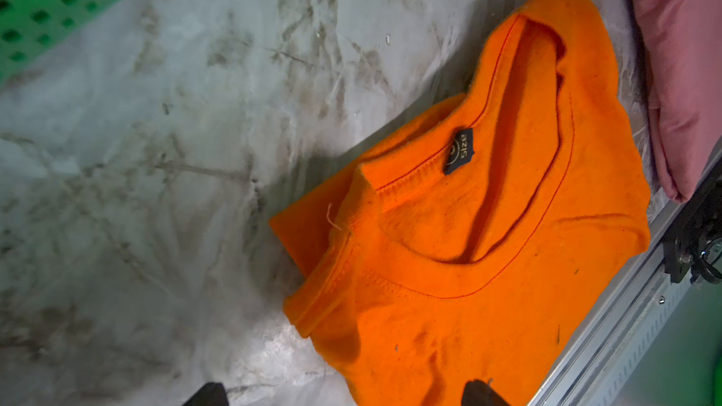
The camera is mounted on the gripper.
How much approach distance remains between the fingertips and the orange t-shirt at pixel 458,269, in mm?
Still 58 millimeters.

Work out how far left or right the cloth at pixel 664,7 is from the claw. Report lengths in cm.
Best guess: 22 centimeters right.

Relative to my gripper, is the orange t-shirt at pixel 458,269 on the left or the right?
For the orange t-shirt at pixel 458,269, it's right.

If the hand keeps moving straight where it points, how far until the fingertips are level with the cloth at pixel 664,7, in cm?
Around 18 centimeters to go.

